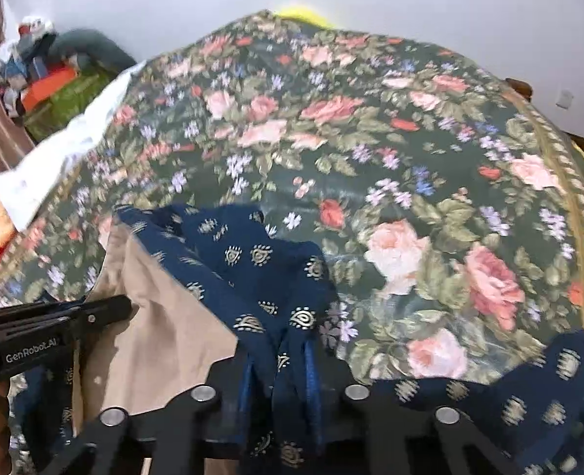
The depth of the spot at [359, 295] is 172 mm.
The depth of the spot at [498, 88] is 302 mm.
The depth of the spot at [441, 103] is 282 mm.
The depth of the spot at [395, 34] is 990 mm.
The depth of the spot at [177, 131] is 411 mm.
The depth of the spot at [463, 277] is 165 mm.
